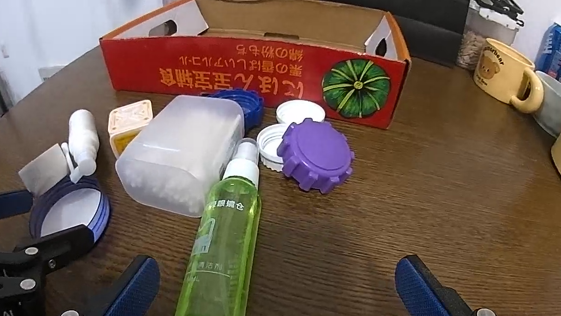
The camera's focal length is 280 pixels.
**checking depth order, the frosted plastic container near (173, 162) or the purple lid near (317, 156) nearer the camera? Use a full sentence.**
From the camera's viewpoint, the closer of the frosted plastic container near (173, 162) and the purple lid near (317, 156) is the frosted plastic container.

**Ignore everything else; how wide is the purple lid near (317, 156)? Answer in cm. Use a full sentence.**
The true width of the purple lid near (317, 156) is 5.0 cm.

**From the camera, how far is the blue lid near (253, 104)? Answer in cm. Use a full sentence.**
From the viewpoint of this photo, the blue lid near (253, 104) is 23.6 cm away.

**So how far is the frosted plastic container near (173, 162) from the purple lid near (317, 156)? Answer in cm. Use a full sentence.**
The actual distance between the frosted plastic container near (173, 162) and the purple lid near (317, 156) is close to 8.8 cm.

